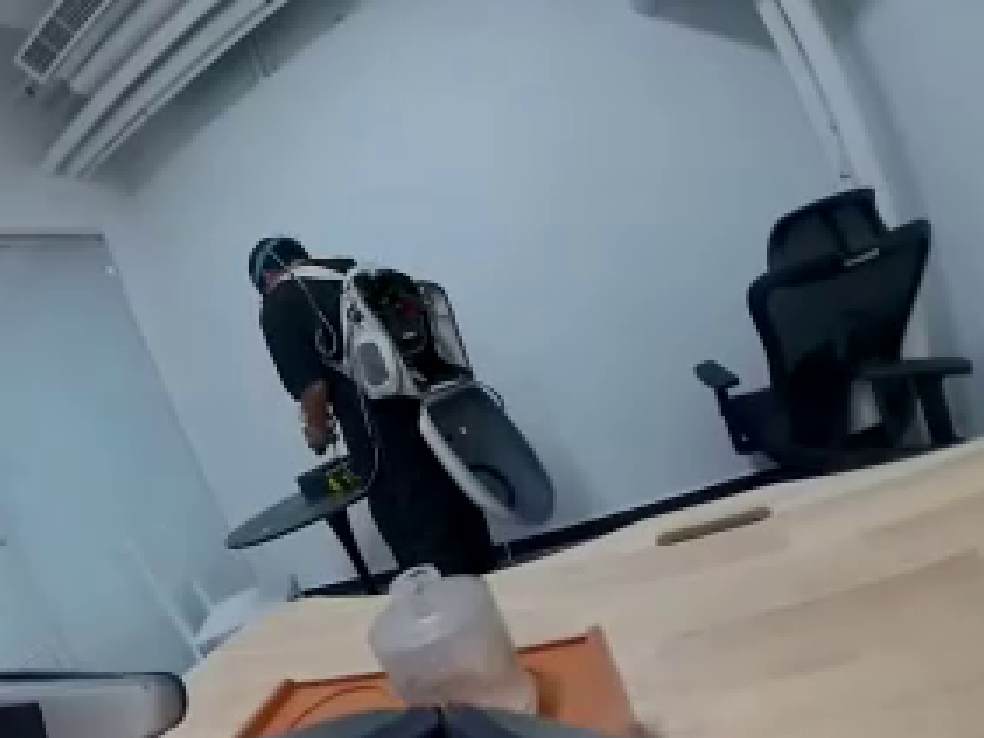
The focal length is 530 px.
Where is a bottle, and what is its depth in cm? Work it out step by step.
Pixel: (442, 645)
Edge pixels: (369, 633), (509, 642)
Size in pixels = sqrt((509 - 369)^2 + (642 - 633)^2) = 140 px
True size ≈ 6.9 cm
Distance = focal length * true size / size in pixels = 530 * 6.9 / 140 = 26.1 cm
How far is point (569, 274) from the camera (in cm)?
193.8
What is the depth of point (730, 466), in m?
1.91
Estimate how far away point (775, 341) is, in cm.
113.4
